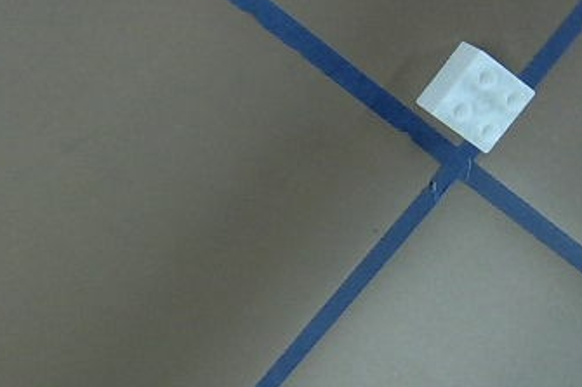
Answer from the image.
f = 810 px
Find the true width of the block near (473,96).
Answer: 36mm
